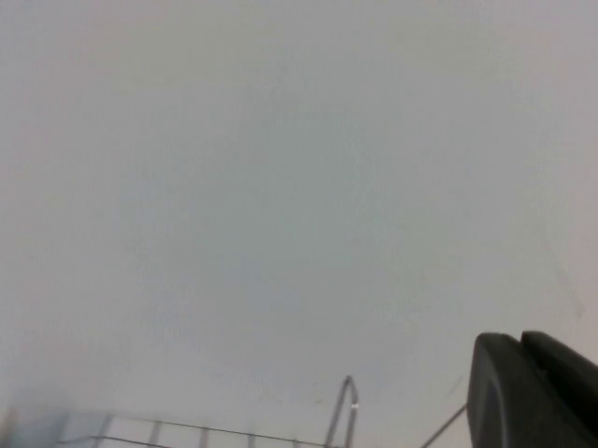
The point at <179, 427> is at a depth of 60 cm.
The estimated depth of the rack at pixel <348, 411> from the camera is 58 cm.
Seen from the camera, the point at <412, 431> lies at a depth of 61 cm.
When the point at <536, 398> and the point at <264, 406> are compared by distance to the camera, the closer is the point at <536, 398>.
